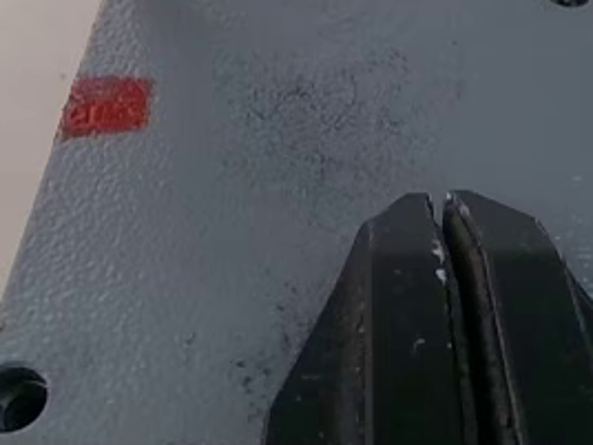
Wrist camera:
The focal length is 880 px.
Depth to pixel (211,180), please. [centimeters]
~10.3 cm
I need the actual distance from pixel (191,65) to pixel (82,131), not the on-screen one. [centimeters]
~1.6 cm
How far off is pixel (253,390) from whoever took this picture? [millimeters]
~82 mm
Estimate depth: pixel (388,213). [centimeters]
~8.8 cm
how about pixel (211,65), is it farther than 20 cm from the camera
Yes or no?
no
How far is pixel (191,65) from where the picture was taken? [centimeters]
~11.0 cm
